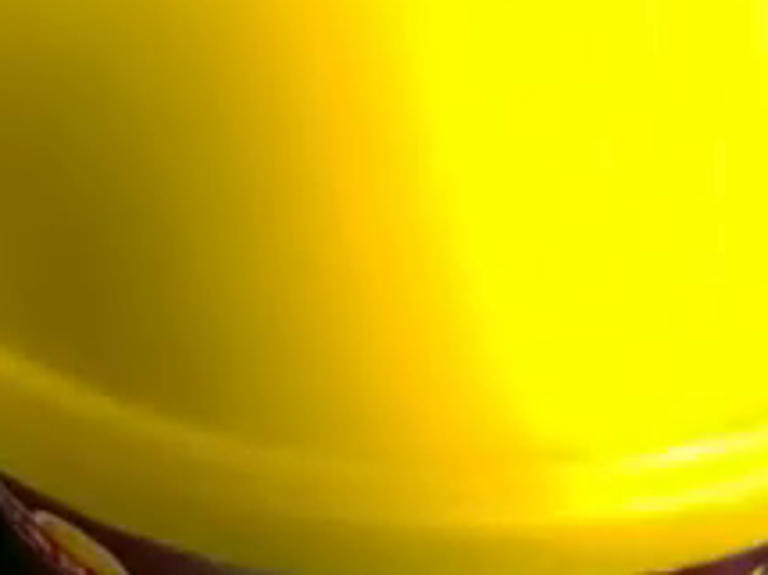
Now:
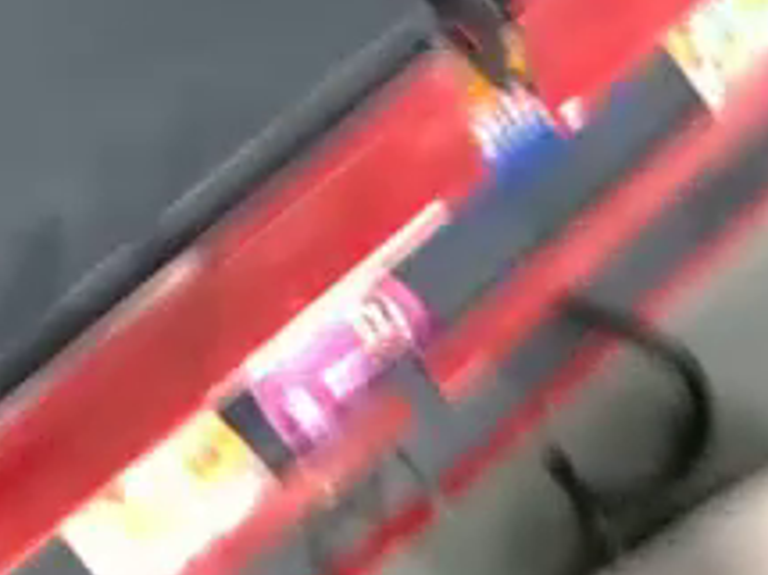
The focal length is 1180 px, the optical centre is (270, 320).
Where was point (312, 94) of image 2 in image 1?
out of view
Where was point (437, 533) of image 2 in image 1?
out of view
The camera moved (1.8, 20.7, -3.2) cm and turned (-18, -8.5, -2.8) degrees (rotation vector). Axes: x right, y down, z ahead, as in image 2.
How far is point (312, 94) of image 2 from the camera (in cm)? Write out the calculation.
Match in image 1: out of view, so can't triangulate
Depth by eye ≈ 27.0 cm
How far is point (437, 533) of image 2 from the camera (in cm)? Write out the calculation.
Match in image 1: out of view, so can't triangulate
Depth by eye ≈ 110.9 cm
